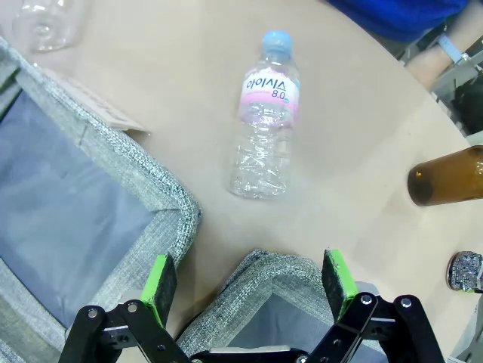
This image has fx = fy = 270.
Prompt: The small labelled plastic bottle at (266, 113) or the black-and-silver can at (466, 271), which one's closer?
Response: The small labelled plastic bottle.

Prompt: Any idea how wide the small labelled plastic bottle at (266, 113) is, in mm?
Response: 52 mm.

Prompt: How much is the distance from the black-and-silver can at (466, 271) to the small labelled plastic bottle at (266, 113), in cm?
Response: 33.5 cm.

